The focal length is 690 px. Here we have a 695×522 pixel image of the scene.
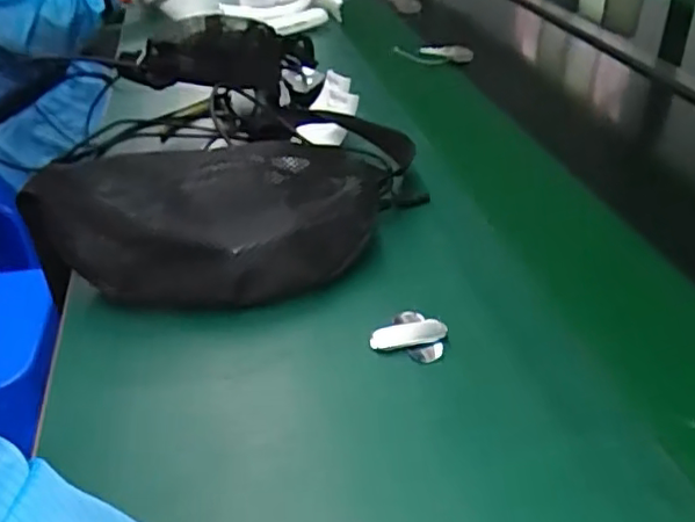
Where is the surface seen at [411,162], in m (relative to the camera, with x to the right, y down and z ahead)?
(0.069, -0.106, 0.742)

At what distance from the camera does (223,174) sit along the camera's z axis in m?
0.598

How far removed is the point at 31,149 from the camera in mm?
1392

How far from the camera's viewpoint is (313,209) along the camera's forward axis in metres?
0.596

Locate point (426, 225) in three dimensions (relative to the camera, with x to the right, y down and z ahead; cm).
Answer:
(7.9, -3.5, 68.9)

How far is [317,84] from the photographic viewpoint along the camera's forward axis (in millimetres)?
903

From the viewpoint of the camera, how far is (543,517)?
415mm

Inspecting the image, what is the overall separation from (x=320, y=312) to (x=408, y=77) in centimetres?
61.4

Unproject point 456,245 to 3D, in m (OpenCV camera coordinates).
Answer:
(0.103, -0.015, 0.651)

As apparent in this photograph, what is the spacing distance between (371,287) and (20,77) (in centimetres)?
111.3

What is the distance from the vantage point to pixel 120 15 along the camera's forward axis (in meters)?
1.343

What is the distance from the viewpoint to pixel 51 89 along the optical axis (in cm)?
137.7

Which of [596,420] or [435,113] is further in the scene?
[435,113]

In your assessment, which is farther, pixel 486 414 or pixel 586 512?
pixel 486 414

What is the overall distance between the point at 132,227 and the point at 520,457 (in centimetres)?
36.2

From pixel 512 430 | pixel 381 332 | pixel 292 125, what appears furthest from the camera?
pixel 292 125

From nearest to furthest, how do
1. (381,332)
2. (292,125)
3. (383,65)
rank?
(381,332), (292,125), (383,65)

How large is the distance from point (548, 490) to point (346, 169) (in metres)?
0.372

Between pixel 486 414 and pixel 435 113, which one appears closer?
pixel 486 414

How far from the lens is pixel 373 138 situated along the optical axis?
0.776m

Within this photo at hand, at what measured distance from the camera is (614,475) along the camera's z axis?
43.0cm

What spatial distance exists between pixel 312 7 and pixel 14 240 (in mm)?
998

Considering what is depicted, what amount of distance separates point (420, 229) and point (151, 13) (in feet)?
2.982
